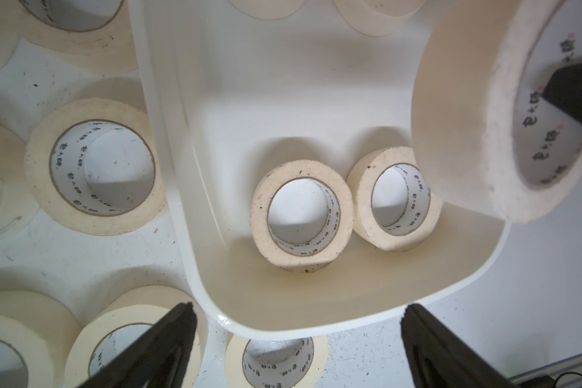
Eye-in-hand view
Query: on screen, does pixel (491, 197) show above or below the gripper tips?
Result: Above
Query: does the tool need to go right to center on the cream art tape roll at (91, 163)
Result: No
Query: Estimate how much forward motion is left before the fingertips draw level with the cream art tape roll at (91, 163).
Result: 5.8 inches
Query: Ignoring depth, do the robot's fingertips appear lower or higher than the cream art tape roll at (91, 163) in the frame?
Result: Lower
